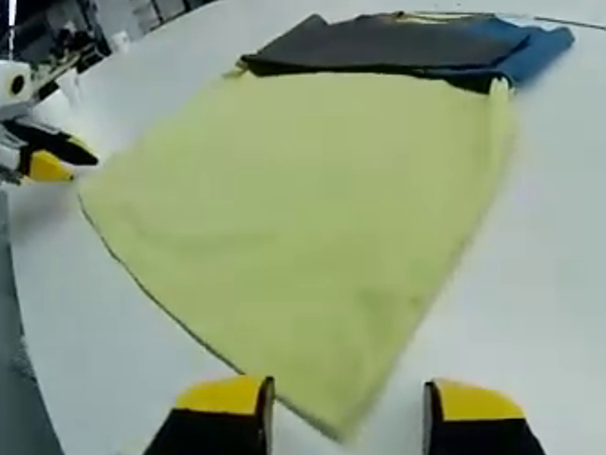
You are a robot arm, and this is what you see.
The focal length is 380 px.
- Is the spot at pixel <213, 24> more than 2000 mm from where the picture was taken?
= Nope.
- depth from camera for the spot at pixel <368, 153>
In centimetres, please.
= 21.8
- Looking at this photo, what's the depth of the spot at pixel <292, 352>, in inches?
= 5.6
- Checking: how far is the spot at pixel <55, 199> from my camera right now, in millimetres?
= 387
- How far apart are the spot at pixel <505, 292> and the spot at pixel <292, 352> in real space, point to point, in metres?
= 0.086
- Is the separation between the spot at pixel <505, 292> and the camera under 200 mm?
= Yep.
